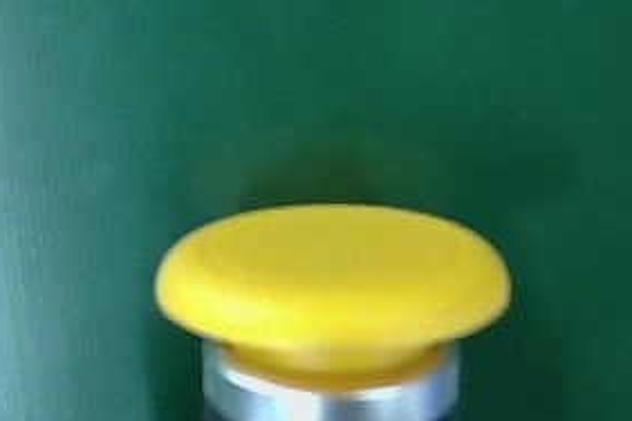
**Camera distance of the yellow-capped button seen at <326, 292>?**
approximately 11.5 centimetres

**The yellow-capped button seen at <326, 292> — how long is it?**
approximately 4.1 centimetres

